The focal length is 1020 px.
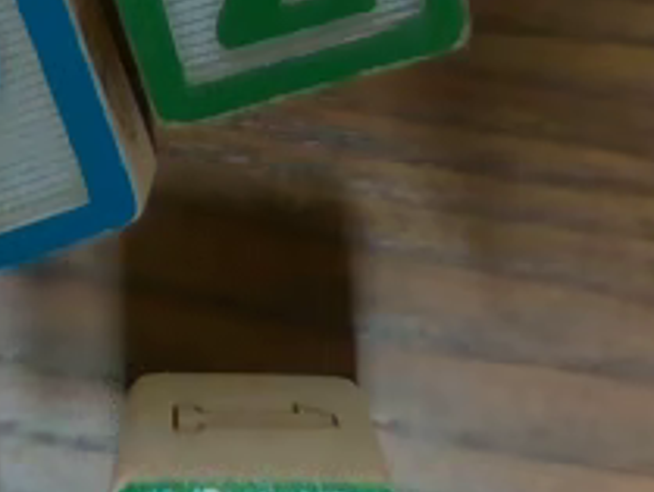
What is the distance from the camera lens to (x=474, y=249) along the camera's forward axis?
130 millimetres

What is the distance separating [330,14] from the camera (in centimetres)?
9.1

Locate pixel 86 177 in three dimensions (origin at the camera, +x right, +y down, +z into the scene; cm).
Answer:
(-2.2, -0.6, 9.2)

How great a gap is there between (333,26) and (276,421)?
0.05 metres

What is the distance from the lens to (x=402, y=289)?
130 millimetres

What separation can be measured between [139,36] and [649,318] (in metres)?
0.08

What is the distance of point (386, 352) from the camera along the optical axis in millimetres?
131

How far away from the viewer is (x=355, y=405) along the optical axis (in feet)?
0.40

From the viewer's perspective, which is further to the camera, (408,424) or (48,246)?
(408,424)

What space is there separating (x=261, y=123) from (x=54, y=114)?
1.44 inches

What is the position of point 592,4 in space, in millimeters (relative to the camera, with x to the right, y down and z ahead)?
(31, -28, 124)

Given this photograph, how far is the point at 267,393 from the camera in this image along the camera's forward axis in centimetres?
12.3

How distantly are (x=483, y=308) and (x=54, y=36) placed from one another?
6.6cm

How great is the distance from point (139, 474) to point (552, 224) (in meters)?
0.06

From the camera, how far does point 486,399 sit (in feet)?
0.44

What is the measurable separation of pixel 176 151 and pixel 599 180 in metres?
0.05

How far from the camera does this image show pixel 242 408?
0.387ft

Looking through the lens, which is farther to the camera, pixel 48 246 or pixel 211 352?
pixel 211 352

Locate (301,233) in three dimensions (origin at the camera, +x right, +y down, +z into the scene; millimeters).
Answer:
(-3, -1, 127)

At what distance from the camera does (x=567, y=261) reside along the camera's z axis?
13.1cm

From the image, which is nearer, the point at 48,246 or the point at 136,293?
the point at 48,246
